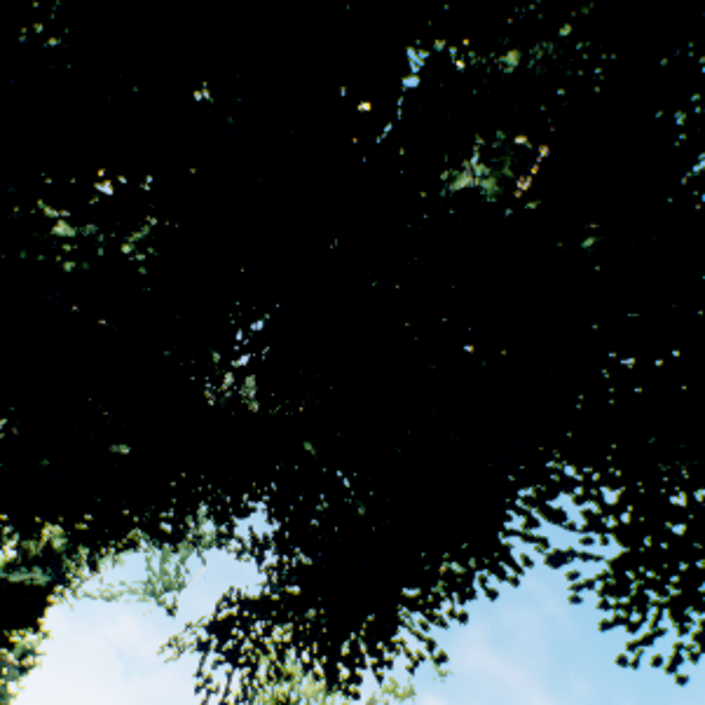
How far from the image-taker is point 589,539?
1471 cm

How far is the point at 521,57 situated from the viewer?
52.4 feet

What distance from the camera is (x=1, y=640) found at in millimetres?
41062

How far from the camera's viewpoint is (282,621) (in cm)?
1942

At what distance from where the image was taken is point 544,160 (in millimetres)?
16002
